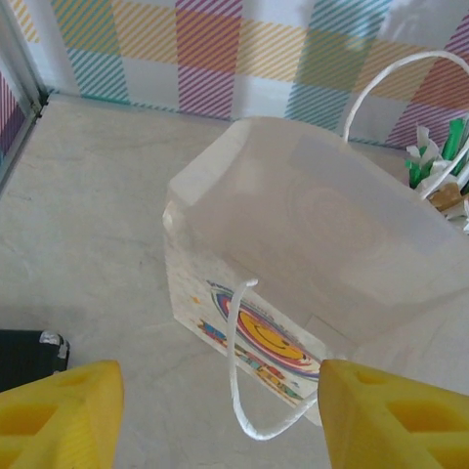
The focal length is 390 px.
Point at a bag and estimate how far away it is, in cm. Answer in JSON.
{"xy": [371, 282], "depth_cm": 36.6}
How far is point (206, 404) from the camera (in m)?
0.439
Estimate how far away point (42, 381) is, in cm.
7.8
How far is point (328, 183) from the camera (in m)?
0.316
